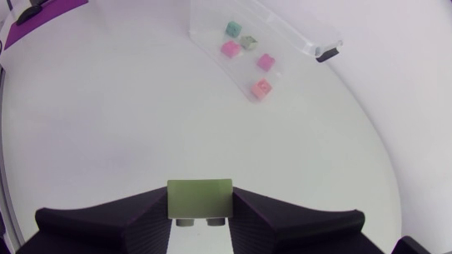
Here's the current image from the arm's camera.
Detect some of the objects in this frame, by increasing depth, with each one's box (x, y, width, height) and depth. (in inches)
- clear plastic container: [190, 0, 151, 101]; 8.5 in
- pink cube: [257, 53, 19, 19]; 10.6 in
- teal cube: [240, 36, 18, 14]; 10.8 in
- teal cube: [226, 21, 16, 16]; 11.1 in
- pink cube: [251, 78, 21, 21]; 13.2 in
- pink cube: [221, 41, 20, 17]; 13.8 in

